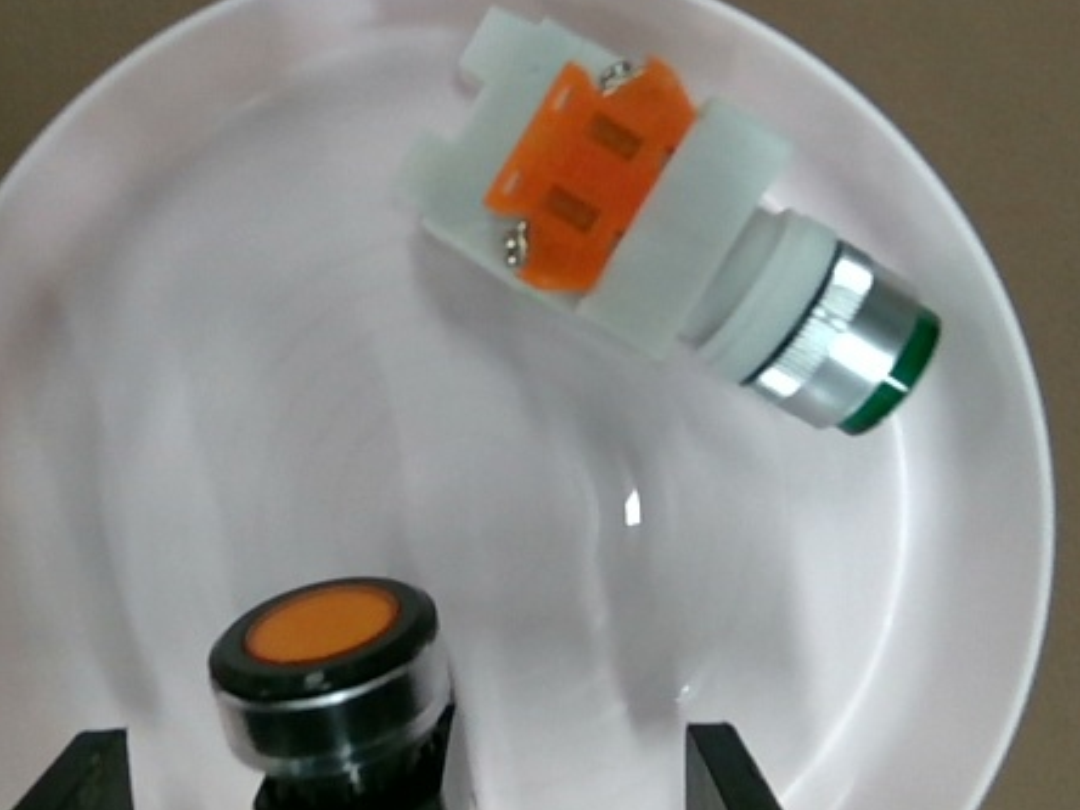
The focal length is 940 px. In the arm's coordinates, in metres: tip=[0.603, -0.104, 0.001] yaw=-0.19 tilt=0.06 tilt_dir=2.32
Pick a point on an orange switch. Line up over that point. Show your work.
Orange switch: at (334, 750)
Spot straight below the gripper: (408, 742)
Gap right in the image: about -0.006 m
Gap up in the image: about 0.015 m
Image right, in the arm's axes = (cos(yaw), sin(yaw)) = (cos(-0.19), sin(-0.19)) = (0.982, -0.189)
Image up, in the arm's axes = (-sin(yaw), cos(yaw)) = (0.189, 0.982)
Move = gap right * image right + gap up * image up = -0.006 * (0.982, -0.189) + 0.015 * (0.189, 0.982) = (-0.003, 0.016) m
New position = tip + move = (0.603, -0.104) + (-0.003, 0.016) = (0.600, -0.088) m
Length of the move = sqrt((-0.003)^2 + 0.016^2) = 0.016 m
Lined up to begin with (within 0.02 m)? 0.016 < 0.02, so yes
